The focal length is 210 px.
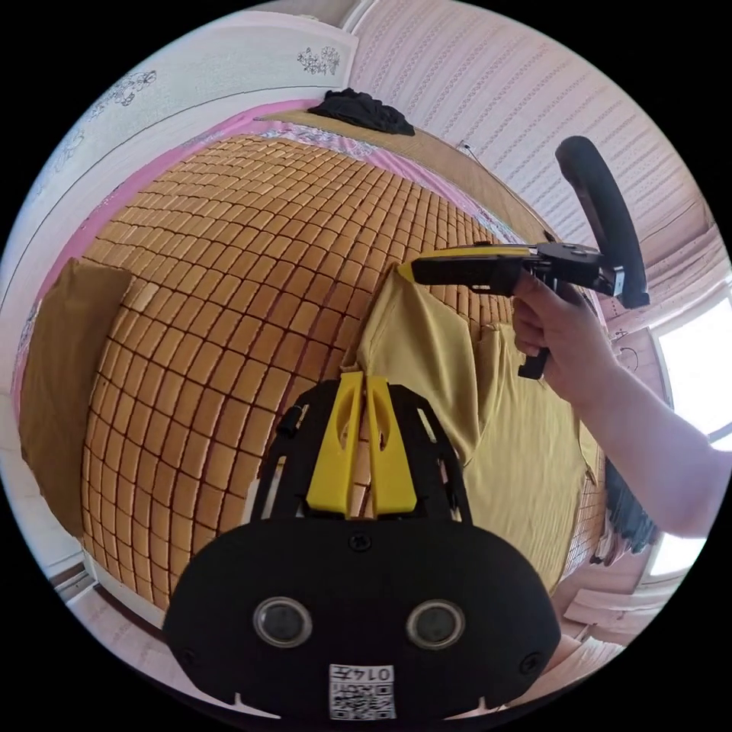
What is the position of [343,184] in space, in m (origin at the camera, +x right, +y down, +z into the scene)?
(-0.046, -0.336, 0.290)

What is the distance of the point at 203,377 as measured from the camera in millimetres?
155

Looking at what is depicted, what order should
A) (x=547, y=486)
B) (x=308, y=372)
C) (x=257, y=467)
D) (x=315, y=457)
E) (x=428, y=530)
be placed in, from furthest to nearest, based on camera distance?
(x=547, y=486), (x=308, y=372), (x=257, y=467), (x=315, y=457), (x=428, y=530)

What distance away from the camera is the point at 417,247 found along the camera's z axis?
28.9 centimetres

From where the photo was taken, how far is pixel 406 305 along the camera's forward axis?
233mm

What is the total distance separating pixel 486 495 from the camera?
217mm

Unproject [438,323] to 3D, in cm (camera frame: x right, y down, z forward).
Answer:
(8.1, -5.9, 24.0)

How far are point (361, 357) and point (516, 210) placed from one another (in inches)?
43.78

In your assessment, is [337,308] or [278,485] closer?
[278,485]

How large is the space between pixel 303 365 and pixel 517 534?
377 mm

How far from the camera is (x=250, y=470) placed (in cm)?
15.0

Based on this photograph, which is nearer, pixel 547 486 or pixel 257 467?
pixel 257 467

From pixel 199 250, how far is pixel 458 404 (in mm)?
349

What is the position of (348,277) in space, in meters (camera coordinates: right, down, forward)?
(-0.024, -0.111, 0.231)

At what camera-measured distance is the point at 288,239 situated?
0.218 metres

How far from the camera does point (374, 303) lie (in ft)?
0.758

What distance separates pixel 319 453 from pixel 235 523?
147 millimetres

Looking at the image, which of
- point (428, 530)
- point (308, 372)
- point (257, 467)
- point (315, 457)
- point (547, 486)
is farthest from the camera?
point (547, 486)

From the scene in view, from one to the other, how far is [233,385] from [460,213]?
55.5 centimetres

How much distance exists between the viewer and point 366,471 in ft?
0.594

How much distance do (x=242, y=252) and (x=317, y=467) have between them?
0.810 feet

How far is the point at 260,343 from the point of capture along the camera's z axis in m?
0.180

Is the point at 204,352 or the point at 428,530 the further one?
the point at 204,352
